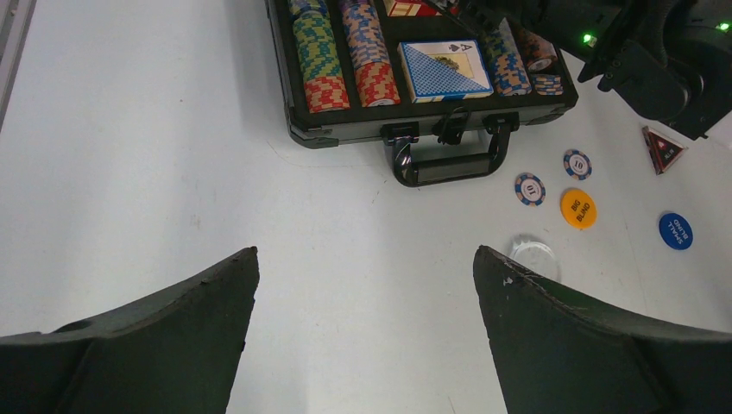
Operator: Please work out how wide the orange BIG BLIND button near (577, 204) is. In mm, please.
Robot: about 50 mm
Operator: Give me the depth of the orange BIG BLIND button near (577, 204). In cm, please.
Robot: about 45.3 cm
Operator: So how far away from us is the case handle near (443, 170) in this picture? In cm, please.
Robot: about 40.0 cm
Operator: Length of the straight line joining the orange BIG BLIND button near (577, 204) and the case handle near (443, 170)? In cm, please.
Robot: about 18.8 cm
